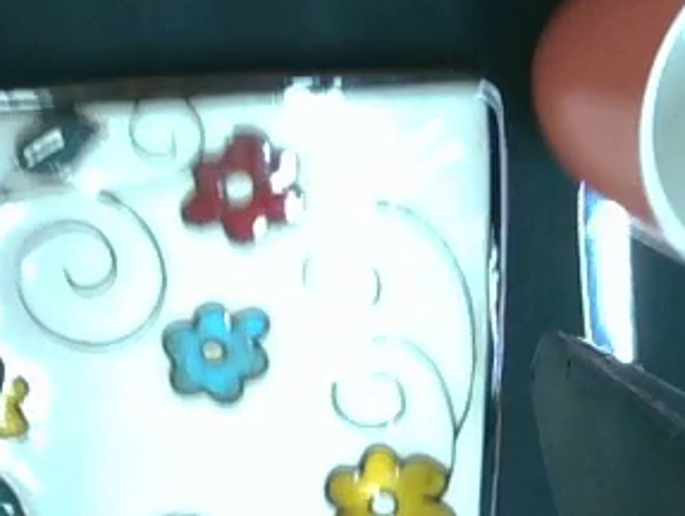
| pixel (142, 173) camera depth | 28 cm. |
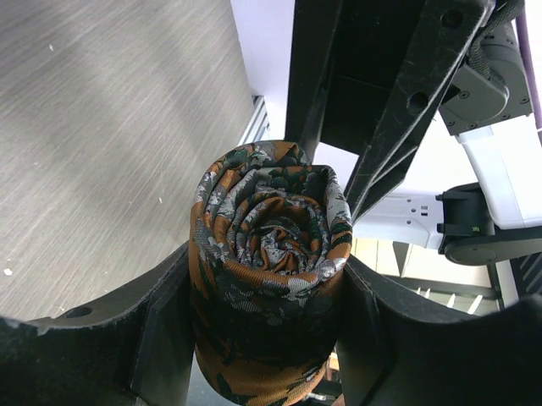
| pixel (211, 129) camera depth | 52 cm. |
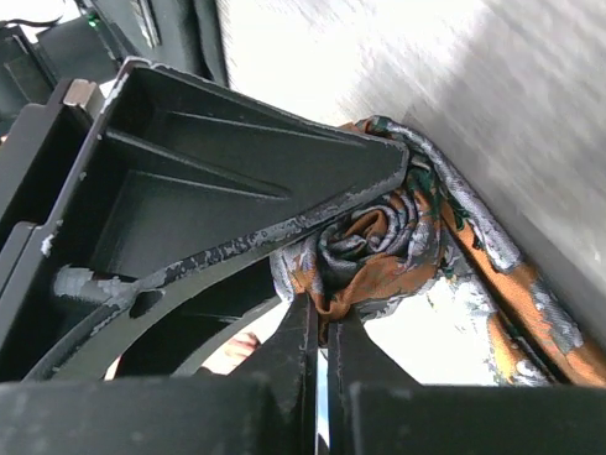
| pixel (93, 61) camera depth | 46 cm. |
